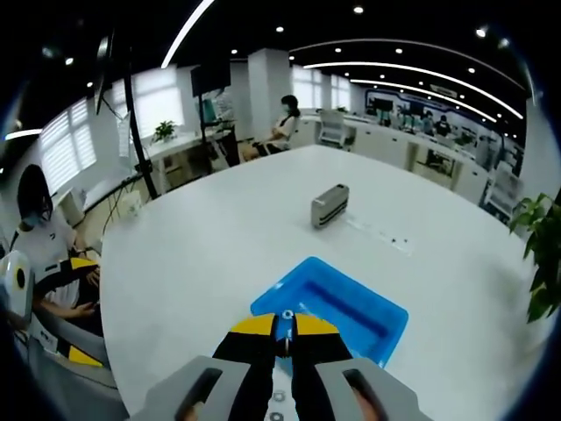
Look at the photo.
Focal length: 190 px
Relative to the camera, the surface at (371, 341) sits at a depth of 20 cm.
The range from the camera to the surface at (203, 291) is 28 cm.
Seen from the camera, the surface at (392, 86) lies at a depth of 414 cm.
